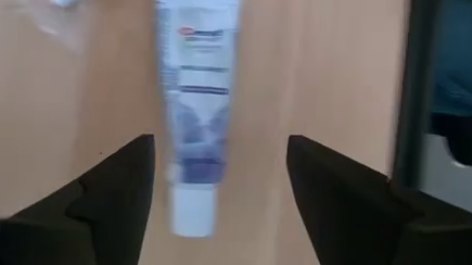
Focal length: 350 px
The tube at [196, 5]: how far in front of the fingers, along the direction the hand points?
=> 5.4 centimeters.
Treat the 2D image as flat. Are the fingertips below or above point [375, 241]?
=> Above.
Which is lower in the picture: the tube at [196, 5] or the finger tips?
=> The finger tips.
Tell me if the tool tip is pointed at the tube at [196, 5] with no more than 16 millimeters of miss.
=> Nope.
